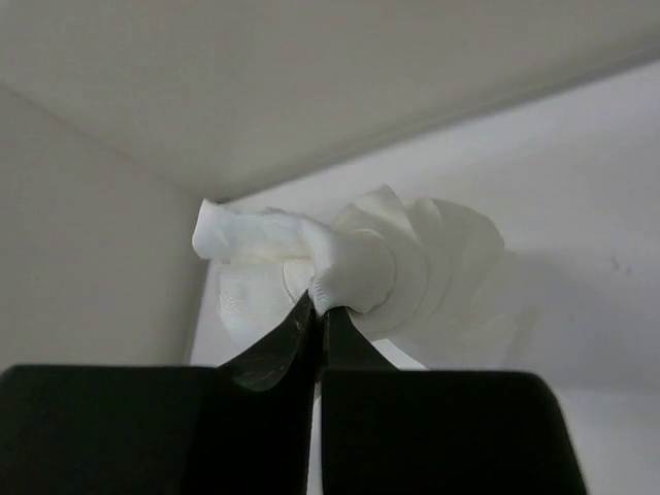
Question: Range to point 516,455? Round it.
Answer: Somewhere near 3 cm.

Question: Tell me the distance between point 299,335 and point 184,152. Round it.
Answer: They're about 88 cm apart.

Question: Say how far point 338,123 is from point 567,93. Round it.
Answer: 38 cm

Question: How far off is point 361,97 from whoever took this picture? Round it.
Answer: I'd say 71 cm.

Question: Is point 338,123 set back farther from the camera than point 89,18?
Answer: yes

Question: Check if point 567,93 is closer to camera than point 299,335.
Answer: no

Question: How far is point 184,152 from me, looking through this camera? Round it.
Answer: About 88 cm from the camera.

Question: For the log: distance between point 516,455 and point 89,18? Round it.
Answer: Roughly 73 cm in a straight line.

